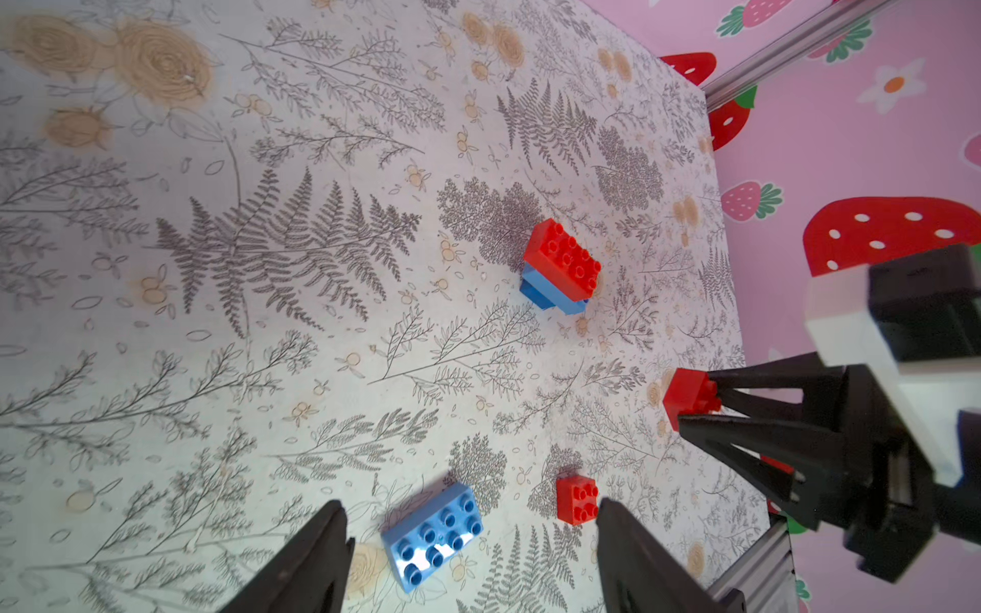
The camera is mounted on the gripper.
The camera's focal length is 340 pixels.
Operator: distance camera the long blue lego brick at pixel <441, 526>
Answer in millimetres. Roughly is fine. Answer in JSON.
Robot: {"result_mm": 230}
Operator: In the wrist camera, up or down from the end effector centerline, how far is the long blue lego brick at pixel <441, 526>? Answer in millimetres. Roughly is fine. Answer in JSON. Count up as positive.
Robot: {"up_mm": -133}
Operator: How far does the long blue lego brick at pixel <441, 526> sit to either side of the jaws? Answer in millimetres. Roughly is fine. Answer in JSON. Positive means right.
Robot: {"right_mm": -24}
